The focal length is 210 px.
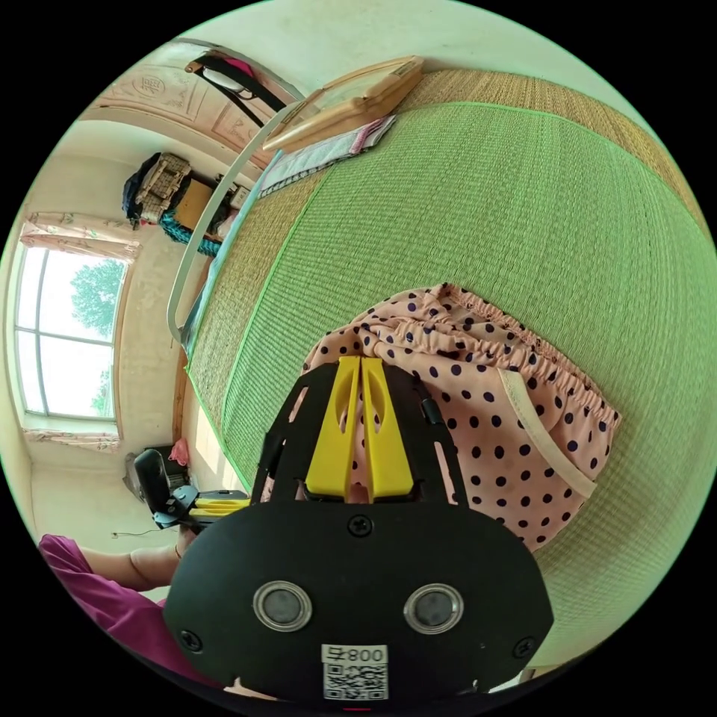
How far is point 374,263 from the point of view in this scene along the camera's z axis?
0.215 metres

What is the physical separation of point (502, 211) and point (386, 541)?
25.5cm

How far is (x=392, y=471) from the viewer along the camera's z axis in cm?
6.5

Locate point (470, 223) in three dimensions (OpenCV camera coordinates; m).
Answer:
(0.109, -0.137, 0.159)

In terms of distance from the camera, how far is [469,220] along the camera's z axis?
0.525 ft

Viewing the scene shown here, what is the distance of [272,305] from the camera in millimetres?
304

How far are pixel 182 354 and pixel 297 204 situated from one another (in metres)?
2.800

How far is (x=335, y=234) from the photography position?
250 millimetres

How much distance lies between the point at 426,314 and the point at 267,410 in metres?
0.251

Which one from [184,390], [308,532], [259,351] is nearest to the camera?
[308,532]

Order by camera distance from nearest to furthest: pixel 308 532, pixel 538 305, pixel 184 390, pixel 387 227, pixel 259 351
1. pixel 308 532
2. pixel 538 305
3. pixel 387 227
4. pixel 259 351
5. pixel 184 390

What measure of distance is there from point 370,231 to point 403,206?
51 millimetres

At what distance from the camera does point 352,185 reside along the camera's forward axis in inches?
9.68

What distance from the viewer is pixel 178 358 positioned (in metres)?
2.091

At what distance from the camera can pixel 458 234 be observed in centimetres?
16.6

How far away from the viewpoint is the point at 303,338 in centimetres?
25.9

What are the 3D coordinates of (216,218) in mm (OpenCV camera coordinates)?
(-1193, -1214, 1233)

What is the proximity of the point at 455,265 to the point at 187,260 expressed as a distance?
2.357 feet

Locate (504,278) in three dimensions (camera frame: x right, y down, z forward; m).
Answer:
(0.125, -0.073, 0.145)

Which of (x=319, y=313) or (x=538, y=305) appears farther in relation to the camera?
(x=319, y=313)

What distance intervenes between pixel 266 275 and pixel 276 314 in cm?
9.7

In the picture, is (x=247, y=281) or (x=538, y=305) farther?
(x=247, y=281)

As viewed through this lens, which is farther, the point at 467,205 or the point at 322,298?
the point at 322,298
